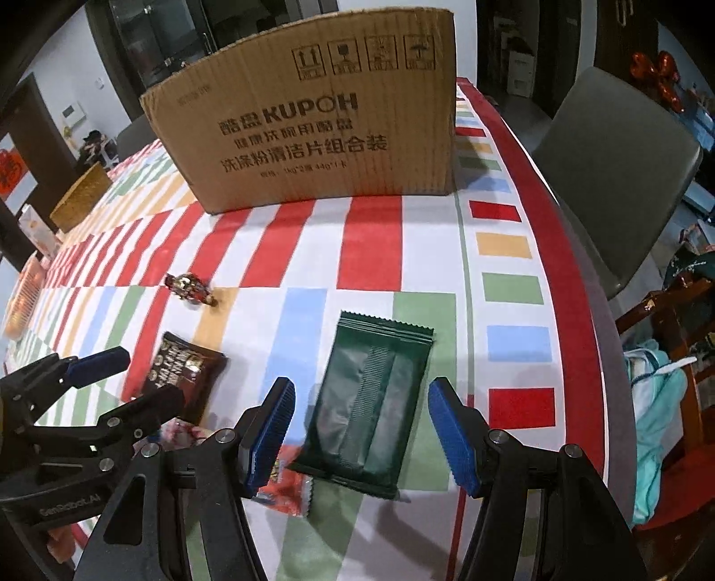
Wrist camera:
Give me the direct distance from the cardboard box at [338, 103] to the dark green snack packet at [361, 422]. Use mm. Taking depth into account, the cardboard box at [338, 103] and the dark green snack packet at [361, 422] are 184 mm apart.
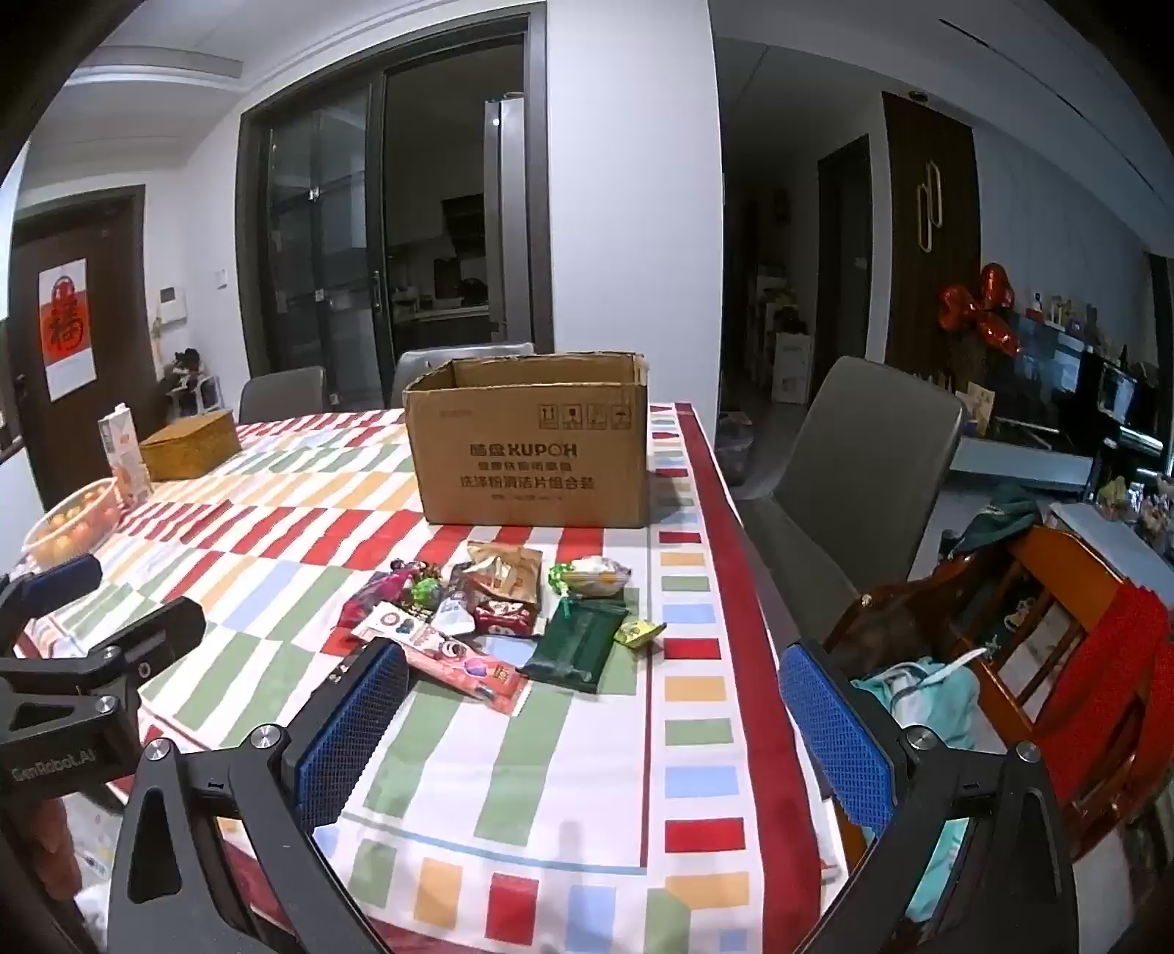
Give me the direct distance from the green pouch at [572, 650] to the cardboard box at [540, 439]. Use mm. Taking depth into account, the green pouch at [572, 650] and the cardboard box at [540, 439] are 197 mm apart.
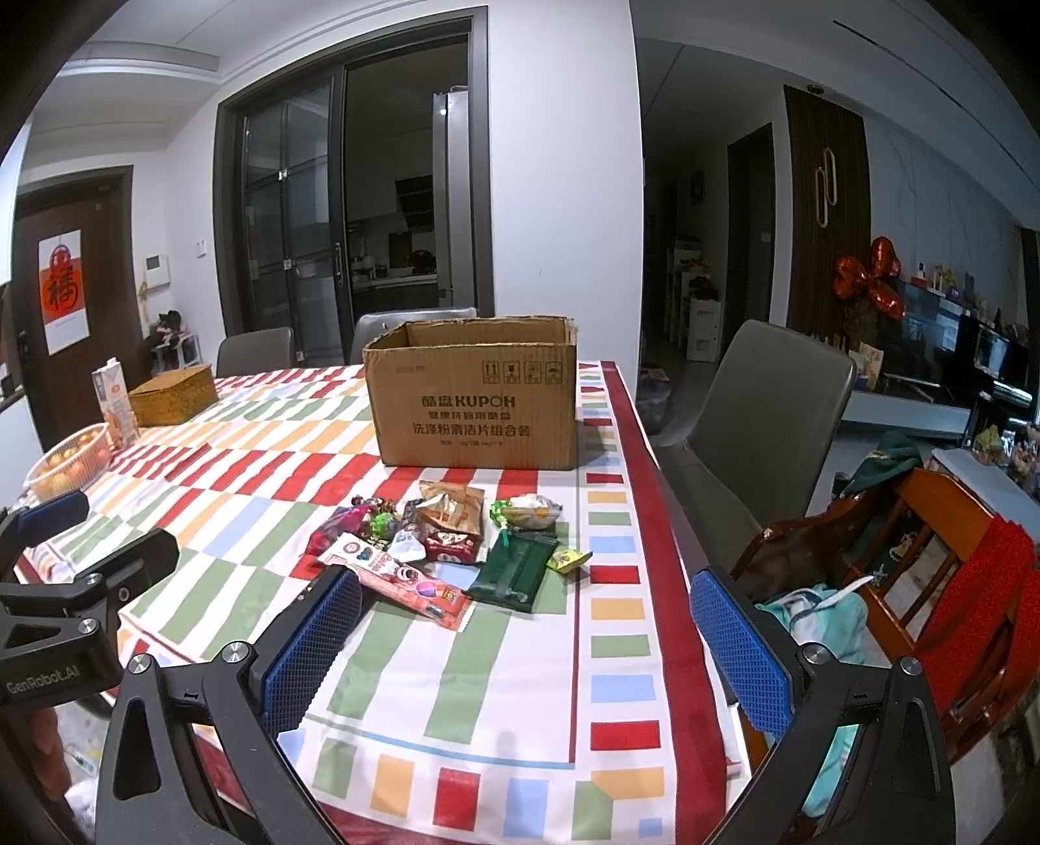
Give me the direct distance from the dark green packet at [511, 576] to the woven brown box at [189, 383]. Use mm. Taking depth into account, the dark green packet at [511, 576] and the woven brown box at [189, 383] are 881 mm apart.
